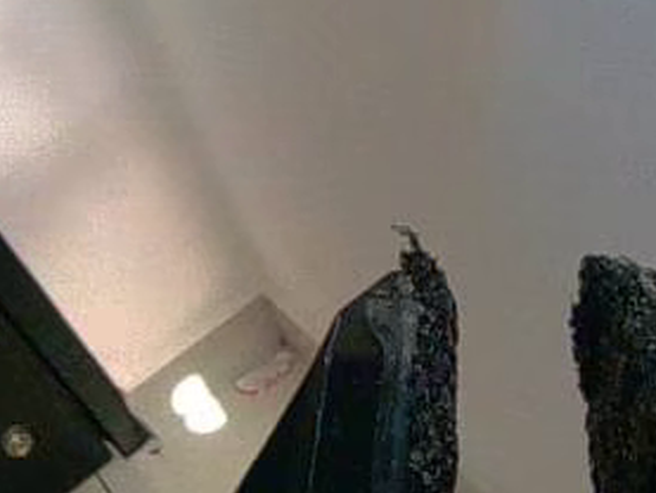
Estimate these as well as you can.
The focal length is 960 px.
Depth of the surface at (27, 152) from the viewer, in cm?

Looks like 83.6 centimeters.

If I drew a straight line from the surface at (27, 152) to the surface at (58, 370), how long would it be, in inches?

Somewhere around 9.7 inches.

